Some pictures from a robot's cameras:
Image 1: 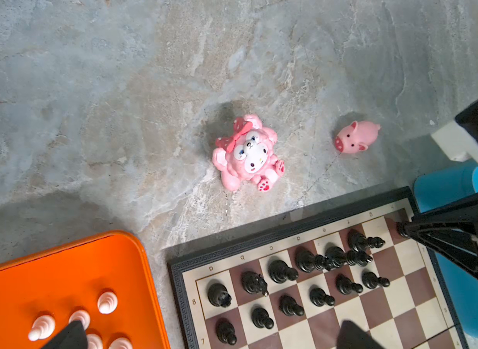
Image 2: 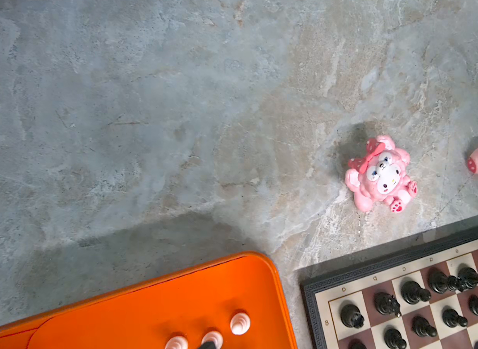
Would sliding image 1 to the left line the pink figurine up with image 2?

no

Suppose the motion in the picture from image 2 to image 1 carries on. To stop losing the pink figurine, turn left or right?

left

